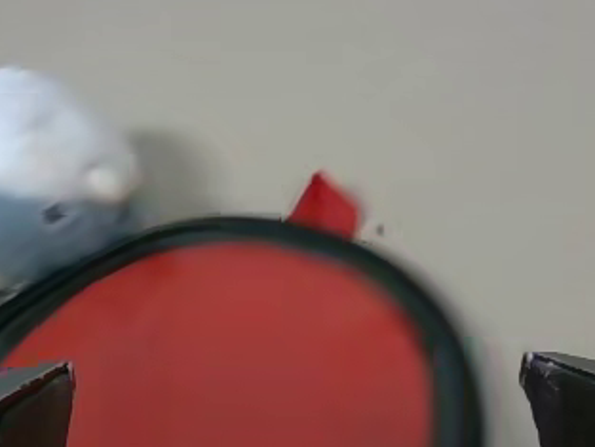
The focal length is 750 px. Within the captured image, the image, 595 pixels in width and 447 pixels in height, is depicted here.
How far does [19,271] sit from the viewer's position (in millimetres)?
244

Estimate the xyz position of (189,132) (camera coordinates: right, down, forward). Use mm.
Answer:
(-42, -35, 290)

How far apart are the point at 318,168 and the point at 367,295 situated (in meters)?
0.06

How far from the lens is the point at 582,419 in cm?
8.9

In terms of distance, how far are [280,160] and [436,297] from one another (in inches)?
3.24

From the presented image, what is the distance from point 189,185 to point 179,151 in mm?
20

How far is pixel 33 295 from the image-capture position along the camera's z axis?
9.33 inches

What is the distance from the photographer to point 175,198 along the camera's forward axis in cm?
26.9

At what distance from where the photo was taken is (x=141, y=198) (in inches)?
10.78

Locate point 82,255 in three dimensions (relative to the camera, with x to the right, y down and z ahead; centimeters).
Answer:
(-7.2, 1.1, 24.6)

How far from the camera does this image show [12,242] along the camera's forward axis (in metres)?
0.24

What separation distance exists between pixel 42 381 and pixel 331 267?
146 millimetres

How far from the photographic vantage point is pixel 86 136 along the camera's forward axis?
250 mm

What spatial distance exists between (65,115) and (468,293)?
0.14m

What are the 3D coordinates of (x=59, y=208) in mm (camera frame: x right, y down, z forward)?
(-76, -5, 236)

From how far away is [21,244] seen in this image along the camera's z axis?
237mm

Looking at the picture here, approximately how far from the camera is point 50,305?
23.4cm
